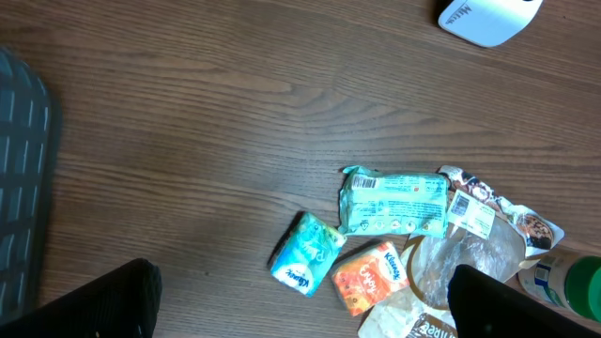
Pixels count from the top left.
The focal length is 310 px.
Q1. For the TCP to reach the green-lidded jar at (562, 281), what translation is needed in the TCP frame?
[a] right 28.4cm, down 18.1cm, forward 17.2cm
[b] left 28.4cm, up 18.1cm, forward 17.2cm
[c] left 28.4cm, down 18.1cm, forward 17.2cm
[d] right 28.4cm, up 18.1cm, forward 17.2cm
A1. [a] right 28.4cm, down 18.1cm, forward 17.2cm

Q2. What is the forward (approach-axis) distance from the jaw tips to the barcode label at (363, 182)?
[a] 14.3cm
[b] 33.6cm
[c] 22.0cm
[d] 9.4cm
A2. [c] 22.0cm

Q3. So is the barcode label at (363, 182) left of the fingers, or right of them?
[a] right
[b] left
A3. [a] right

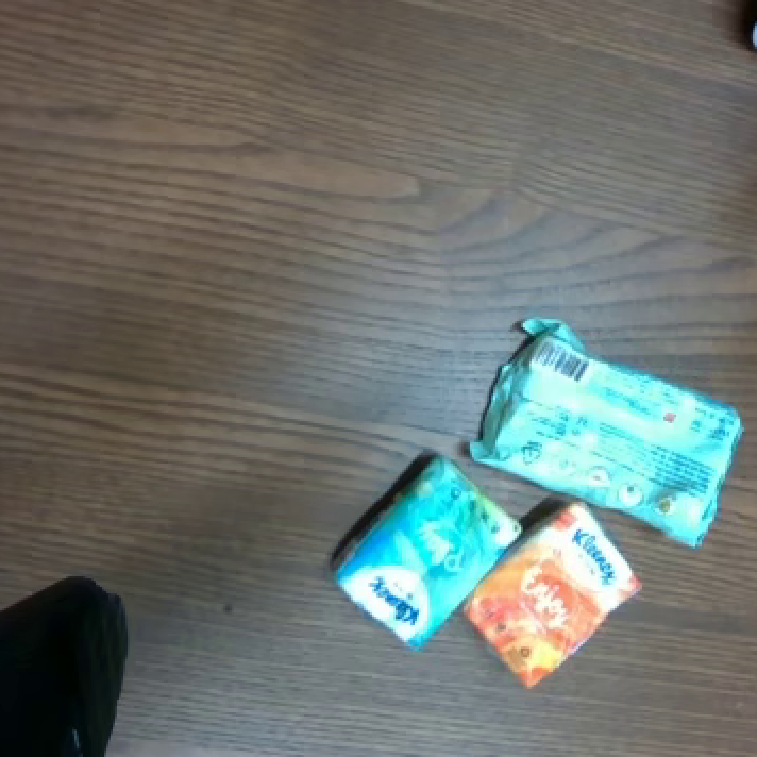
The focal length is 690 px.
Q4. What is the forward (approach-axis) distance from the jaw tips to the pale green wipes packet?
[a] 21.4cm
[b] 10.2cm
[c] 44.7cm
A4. [a] 21.4cm

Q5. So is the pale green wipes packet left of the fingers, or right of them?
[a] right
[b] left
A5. [a] right

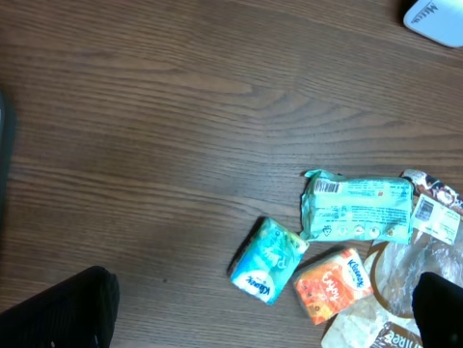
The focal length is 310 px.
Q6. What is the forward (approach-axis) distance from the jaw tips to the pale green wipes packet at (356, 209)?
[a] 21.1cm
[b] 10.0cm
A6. [a] 21.1cm

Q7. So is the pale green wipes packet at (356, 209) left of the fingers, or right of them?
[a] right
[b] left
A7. [a] right

